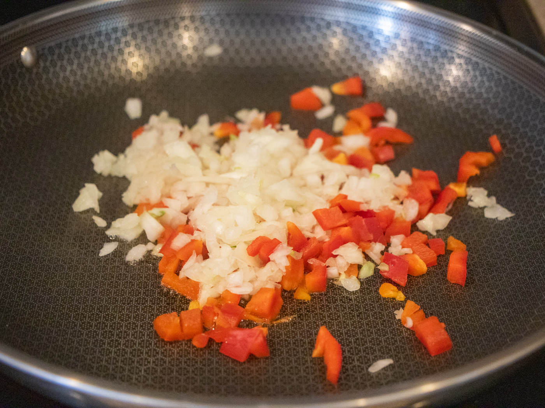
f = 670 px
[request] How wide is the diced red bell pepper at (328, 353), so I know how far to open the claw (centimetres)?
[reply] 1.3 cm
[request] What depth would a depth sensor at the camera report for the diced red bell pepper at (328, 353) (centimetres)?
[reply] 29.2 cm
